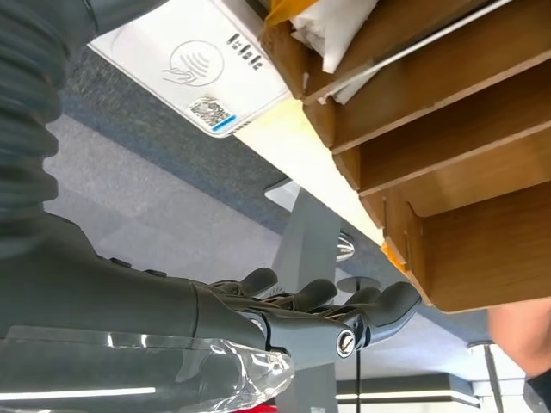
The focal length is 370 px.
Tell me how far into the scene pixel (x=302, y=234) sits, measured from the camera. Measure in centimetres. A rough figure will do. 133
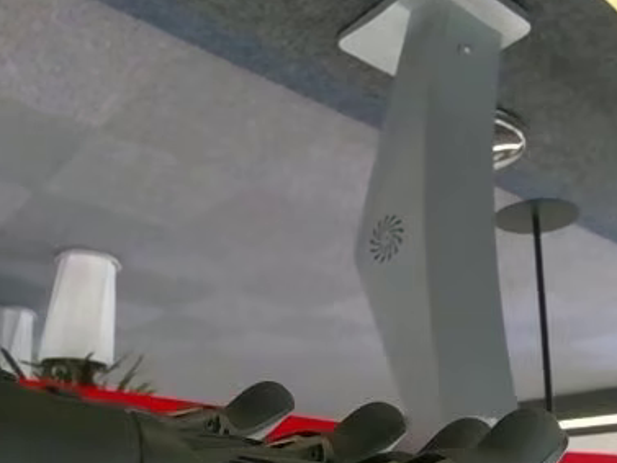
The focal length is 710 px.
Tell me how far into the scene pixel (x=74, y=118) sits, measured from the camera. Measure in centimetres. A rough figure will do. 189
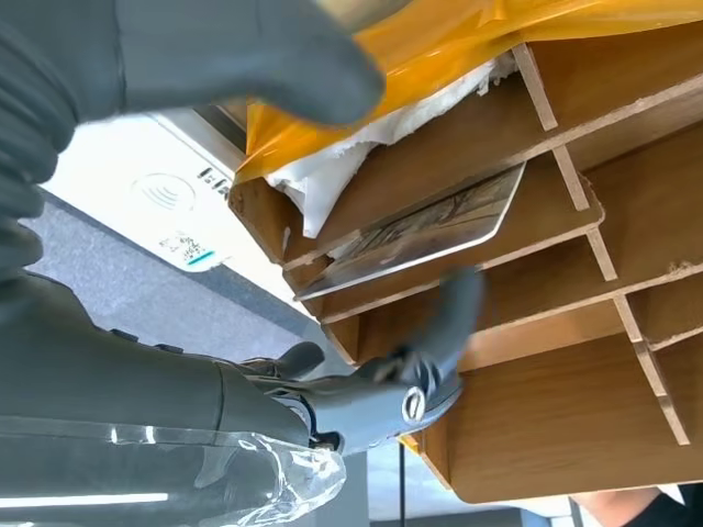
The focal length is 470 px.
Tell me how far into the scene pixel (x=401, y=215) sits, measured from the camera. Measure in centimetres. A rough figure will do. 15
